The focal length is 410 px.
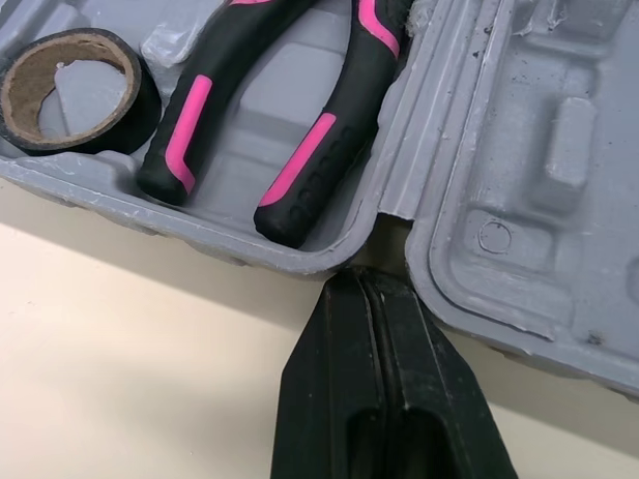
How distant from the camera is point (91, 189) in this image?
0.089 meters

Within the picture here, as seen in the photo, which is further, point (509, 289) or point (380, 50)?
point (380, 50)

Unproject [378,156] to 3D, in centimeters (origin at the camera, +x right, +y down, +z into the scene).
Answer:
(1.3, -1.8, 8.9)

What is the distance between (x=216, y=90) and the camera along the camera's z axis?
102mm

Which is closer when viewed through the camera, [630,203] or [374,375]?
[374,375]

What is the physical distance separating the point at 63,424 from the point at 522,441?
0.105 m

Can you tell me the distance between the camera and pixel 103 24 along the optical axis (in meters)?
0.123

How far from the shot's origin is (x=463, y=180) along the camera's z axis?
83 millimetres

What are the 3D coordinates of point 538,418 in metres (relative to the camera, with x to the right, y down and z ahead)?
(0.048, 0.040, 0.088)

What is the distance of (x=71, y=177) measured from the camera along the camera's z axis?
92 millimetres

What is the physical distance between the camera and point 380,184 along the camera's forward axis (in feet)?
0.279

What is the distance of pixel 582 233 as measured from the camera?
95 millimetres

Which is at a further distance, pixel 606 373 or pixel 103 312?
pixel 103 312

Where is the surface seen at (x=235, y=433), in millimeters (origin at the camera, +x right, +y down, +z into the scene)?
(-19, 45, 92)

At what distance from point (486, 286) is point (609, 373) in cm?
2.5

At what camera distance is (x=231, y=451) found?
0.091 metres

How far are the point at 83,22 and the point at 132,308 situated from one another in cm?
8.9

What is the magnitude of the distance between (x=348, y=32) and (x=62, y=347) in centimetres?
11.4

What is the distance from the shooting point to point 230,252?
0.084 m

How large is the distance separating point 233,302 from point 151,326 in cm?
2.1

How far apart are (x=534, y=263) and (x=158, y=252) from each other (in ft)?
0.306
